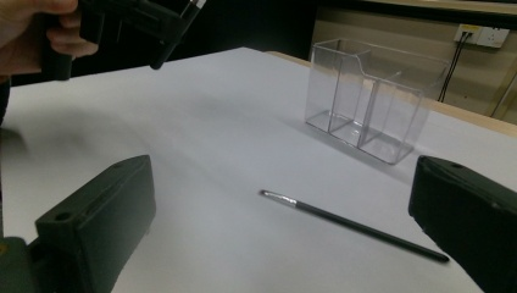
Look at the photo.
Measured across, the organizer near <373, 82> comes to 130 mm.
Seen from the camera, the organizer near <373, 82> lies at a depth of 259 mm.
